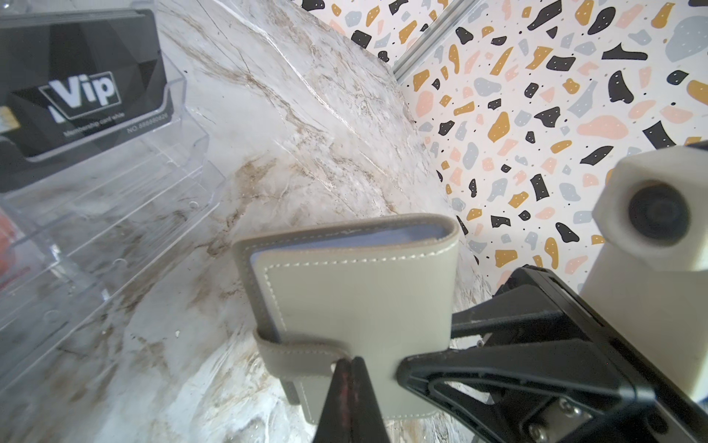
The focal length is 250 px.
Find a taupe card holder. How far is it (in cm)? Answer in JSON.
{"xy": [350, 288], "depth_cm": 8.5}
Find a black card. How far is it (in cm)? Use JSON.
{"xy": [82, 68], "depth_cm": 11.1}
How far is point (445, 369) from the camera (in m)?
0.10
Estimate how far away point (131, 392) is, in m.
0.14
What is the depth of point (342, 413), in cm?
6.9
